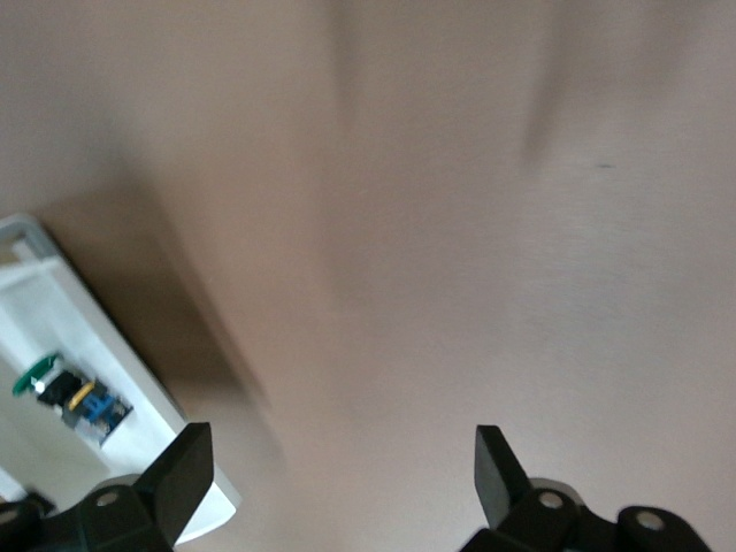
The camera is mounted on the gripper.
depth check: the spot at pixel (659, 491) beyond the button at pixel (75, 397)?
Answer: nope
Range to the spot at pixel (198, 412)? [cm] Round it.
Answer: 50 cm
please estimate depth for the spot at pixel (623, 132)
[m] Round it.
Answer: 0.19 m
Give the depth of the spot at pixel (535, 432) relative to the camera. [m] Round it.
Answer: 0.31 m
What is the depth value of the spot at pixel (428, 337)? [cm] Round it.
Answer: 30 cm
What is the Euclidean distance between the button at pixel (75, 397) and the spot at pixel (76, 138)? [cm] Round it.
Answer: 24 cm
